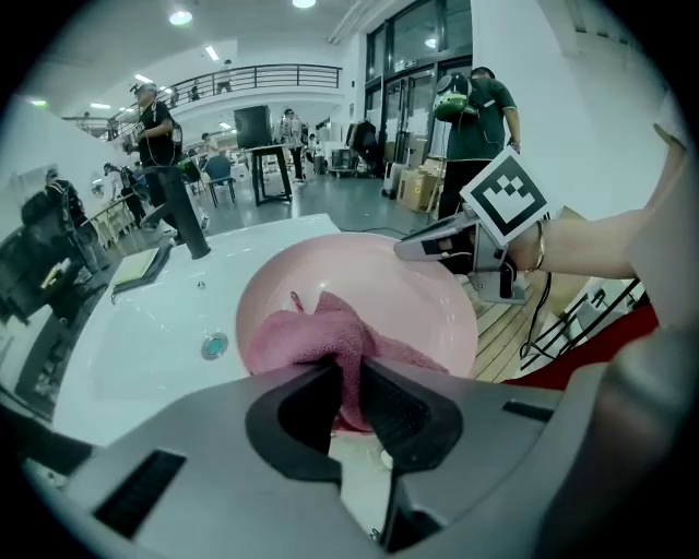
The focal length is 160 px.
Find the depth of point column 377, row 183. In metres, please. Round it. Leave out the unit.

3.36

depth of the pink cloth at column 311, row 333
In metres, please. Round it. Leave out the unit.

0.10

I want to know how far point column 381, row 305 is from the camera. In metres, please. Round it. Leave out the unit.

0.23

Work out how far the pink cloth at column 311, row 333 is from point column 398, row 421. In metres, please. Round it. Leave out the unit.

0.07

Can you tell how far point column 492, row 242 is from the camera? In metres, please. Round it. Leave out the unit.

0.13

